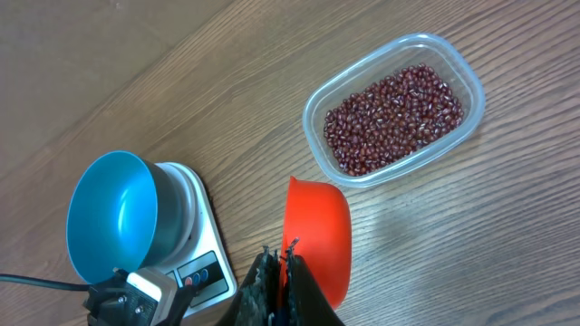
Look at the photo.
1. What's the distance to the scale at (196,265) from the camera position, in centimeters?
39.3 cm
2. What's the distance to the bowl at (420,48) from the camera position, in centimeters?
28.5 cm
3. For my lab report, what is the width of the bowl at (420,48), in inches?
6.2 in
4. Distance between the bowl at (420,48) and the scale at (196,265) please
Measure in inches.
14.6 in
